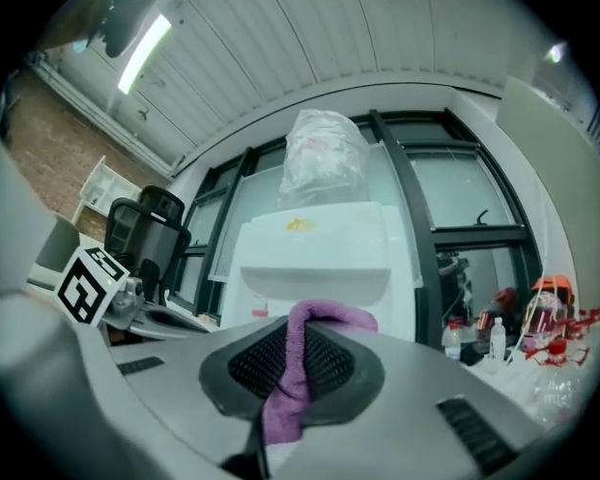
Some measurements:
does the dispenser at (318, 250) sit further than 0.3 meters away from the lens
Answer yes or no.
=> No.
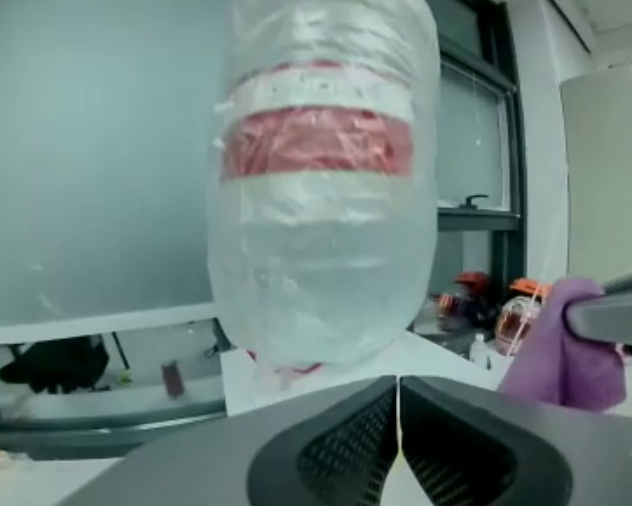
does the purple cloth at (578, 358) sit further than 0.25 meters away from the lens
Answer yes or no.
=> No.
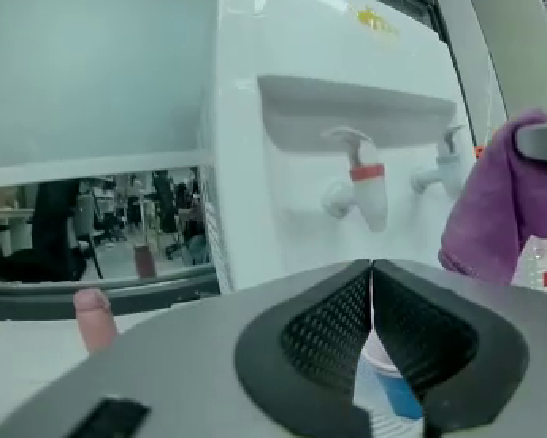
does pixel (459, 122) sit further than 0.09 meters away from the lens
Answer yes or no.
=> Yes.
